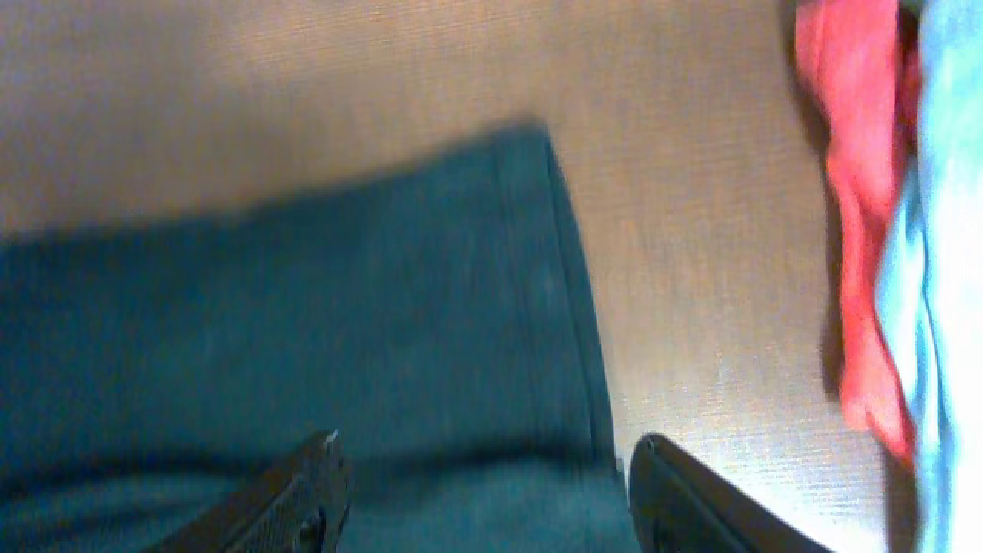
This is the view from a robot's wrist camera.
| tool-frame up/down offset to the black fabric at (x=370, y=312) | down: 4.6 centimeters |
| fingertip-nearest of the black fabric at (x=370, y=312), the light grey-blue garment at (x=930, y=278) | the black fabric |
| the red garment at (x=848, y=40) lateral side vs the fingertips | right |
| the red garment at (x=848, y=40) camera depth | 21.9 centimeters |
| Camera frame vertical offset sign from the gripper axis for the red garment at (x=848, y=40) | up |
